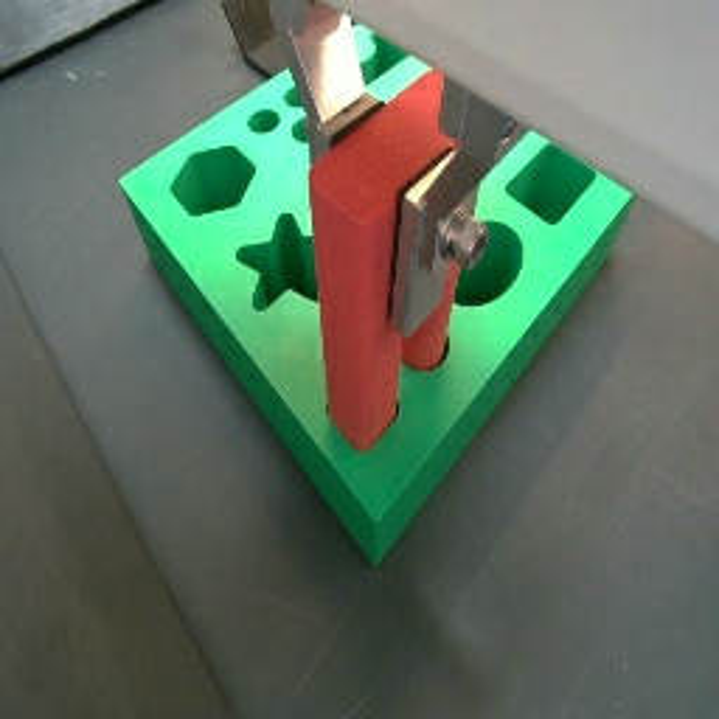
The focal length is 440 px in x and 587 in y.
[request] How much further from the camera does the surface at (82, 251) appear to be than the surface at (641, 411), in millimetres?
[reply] About 67 millimeters
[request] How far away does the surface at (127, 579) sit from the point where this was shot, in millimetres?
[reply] About 202 millimeters
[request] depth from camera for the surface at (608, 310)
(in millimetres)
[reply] About 284 millimeters
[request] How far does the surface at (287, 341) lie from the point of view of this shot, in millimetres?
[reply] About 218 millimeters
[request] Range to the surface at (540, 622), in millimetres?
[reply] About 205 millimeters
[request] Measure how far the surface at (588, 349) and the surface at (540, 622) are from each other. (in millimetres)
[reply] About 132 millimeters
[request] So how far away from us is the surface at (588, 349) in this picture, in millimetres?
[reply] About 271 millimeters
